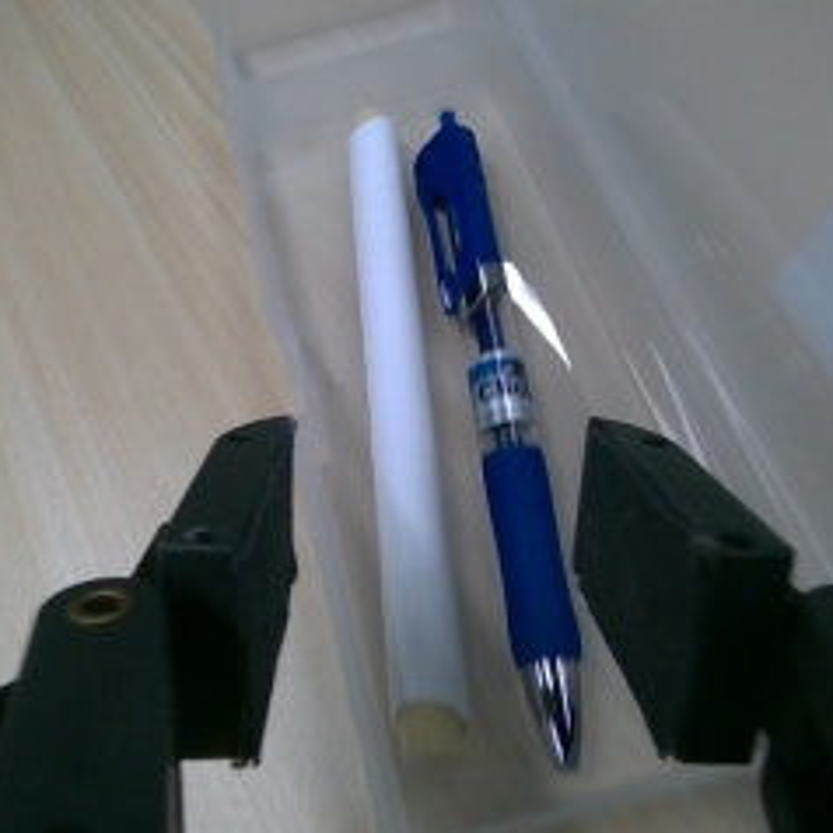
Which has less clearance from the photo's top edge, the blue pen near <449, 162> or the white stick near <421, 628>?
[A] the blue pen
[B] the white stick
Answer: [A]
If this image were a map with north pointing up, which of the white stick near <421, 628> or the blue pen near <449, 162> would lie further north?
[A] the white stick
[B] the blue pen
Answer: [B]
